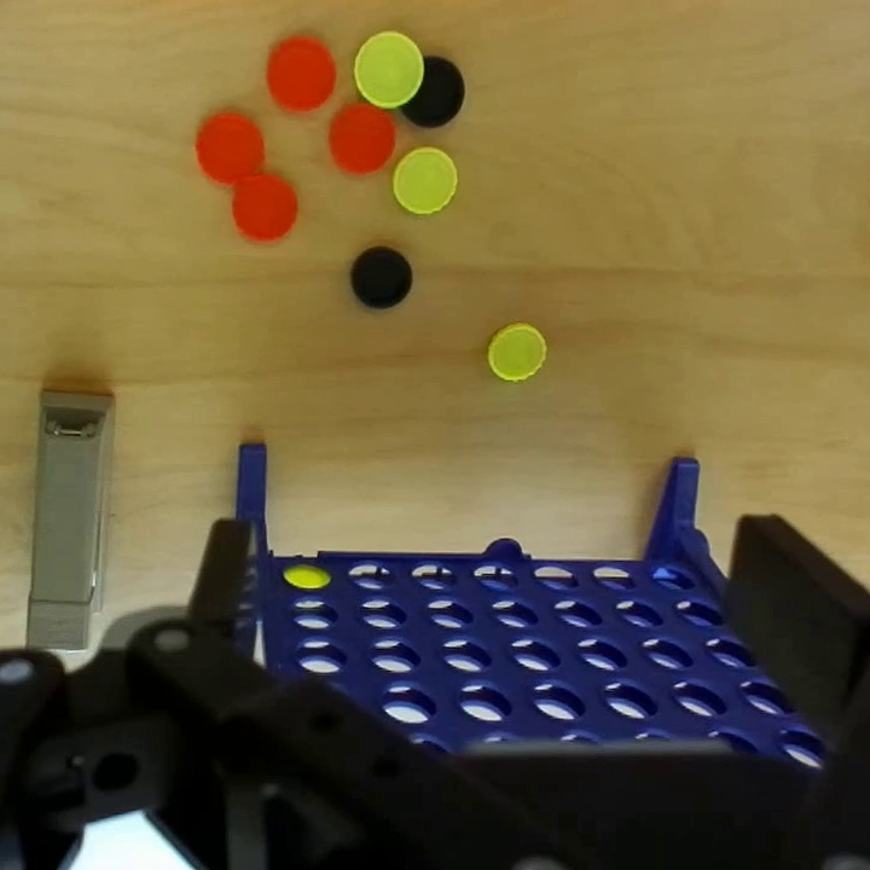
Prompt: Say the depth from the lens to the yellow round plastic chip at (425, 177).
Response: 44.0 centimetres from the camera.

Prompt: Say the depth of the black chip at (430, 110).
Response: 42.4 centimetres from the camera.

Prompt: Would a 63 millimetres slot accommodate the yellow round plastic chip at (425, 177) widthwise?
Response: Yes

